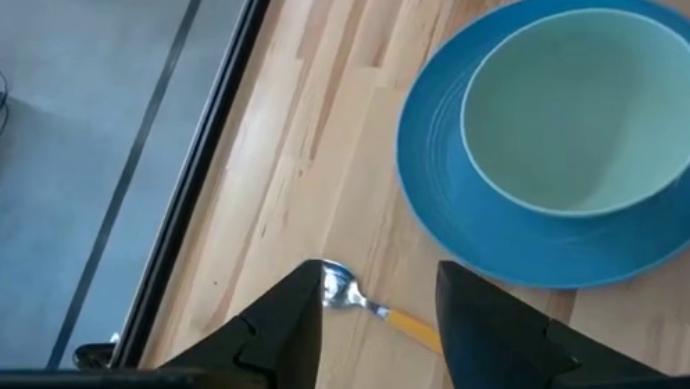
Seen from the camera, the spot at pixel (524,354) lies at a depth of 6.4 cm.
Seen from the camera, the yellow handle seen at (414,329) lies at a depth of 37.6 cm.
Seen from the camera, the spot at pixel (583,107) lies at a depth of 35.0 cm.
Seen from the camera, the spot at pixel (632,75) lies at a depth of 32.7 cm.
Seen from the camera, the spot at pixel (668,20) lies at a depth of 34.0 cm.
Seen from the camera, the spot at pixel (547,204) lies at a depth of 31.0 cm.
